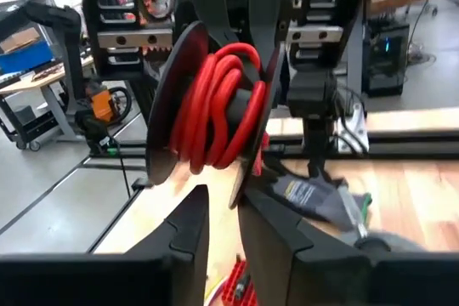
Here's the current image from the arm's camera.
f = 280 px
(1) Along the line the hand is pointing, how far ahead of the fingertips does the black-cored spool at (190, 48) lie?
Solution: approximately 1.1 centimetres
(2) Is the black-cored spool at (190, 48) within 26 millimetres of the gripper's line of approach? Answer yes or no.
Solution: no
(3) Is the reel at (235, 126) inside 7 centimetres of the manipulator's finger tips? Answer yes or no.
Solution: yes
